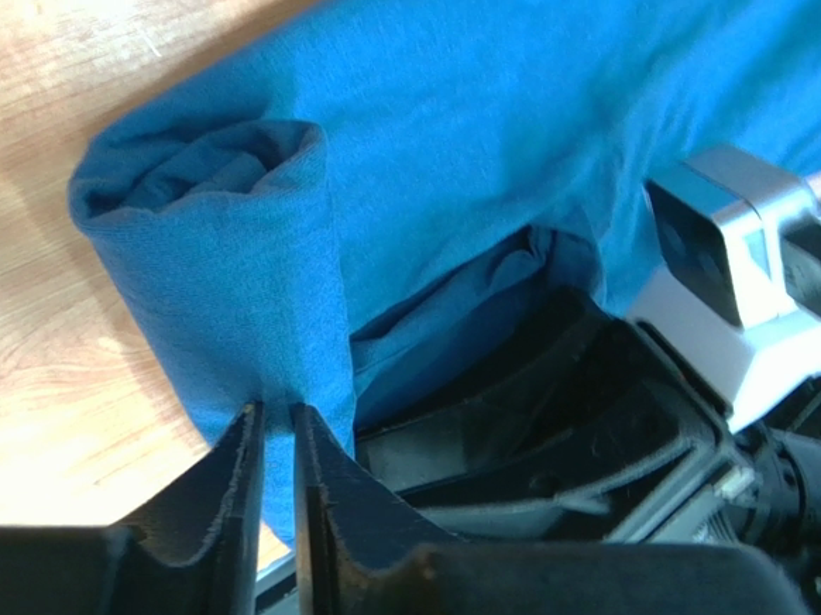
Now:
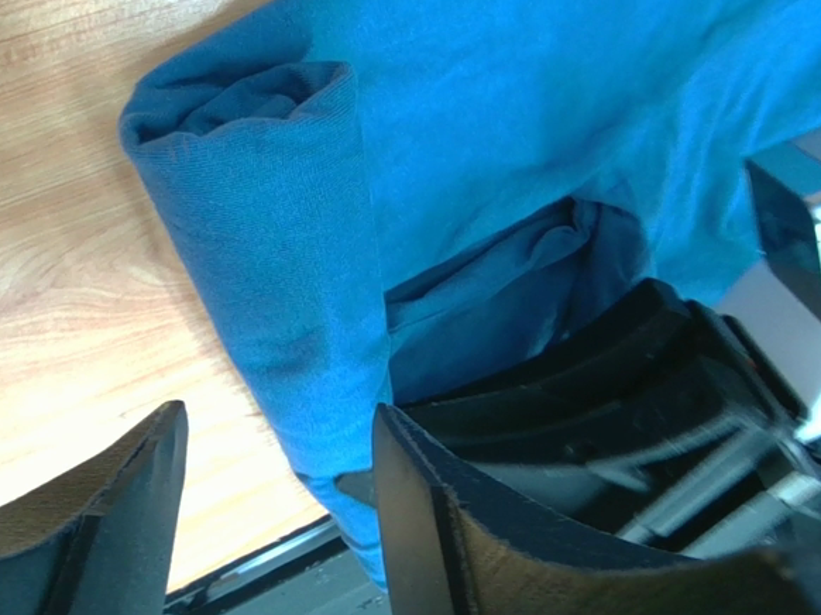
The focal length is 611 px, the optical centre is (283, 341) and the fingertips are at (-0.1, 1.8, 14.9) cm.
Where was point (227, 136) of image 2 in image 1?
[185, 212]
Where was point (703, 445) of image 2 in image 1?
[661, 466]
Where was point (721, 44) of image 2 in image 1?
[661, 71]
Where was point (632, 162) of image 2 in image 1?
[585, 189]
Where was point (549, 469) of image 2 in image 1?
[517, 504]
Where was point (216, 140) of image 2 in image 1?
[173, 217]
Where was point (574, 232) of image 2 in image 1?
[531, 256]
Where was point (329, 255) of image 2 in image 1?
[294, 328]
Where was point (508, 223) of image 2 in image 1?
[471, 255]
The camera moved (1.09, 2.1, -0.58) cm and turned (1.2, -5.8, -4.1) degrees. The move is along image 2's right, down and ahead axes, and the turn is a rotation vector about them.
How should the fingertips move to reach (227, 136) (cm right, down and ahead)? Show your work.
Match in image 1: (185, 212)
Lens distortion: small
With the camera's turn undone = (185, 212) rotated by (-1.2, 5.8, 4.1) degrees = (257, 222)
Parallax in y = 222 − 136 = 86 px
Pixels from centre = 222 − 341 = -119 px
Depth = (focal length × move down − pixels from centre × move ahead) ÷ parallax = (611 × 2.1 − (-119) × (-0.58)) ÷ 86 = (1283.1 − 69.02) ÷ 86 = 1214.08 ÷ 86 = 14.1 cm
Right of the camera = (x − centre x) × depth ÷ focal length = (227 − 283) × 14.1 ÷ 611 = -1.3 cm
Down from the camera = (y − centre y) × depth ÷ focal length = (136 − 341) × 14.1 ÷ 611 = -4.7 cm
Offset = (right, down, depth) − fingertips = (-1.3, -4.7, 14.1) − (-0.1, 1.8, 14.9) = (-1.2, -6.5, -0.8) cm
Between the fingers? no
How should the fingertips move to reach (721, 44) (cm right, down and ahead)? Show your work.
Match in image 1: (661, 71)
Lens distortion: small
With the camera's turn undone = (661, 71) rotated by (-1.2, 5.8, 4.1) degrees = (768, 99)
Parallax in y = 99 − 44 = 55 px
Pixels from centre = 99 − 341 = -242 px
Depth = (focal length × move down − pixels from centre × move ahead) ÷ parallax = (611 × 2.1 − (-242) × (-0.58)) ÷ 55 = (1283.1 − 140.36) ÷ 55 = 1142.74 ÷ 55 = 20.8 cm
Right of the camera ≈ 15.2 cm
Down from the camera ≈ -10.2 cm
Offset = (right, down, depth) − fingertips = (15.2, -10.2, 20.8) − (-0.1, 1.8, 14.9) = (15.3, -12.0, 5.9) cm
Between the fingers? no
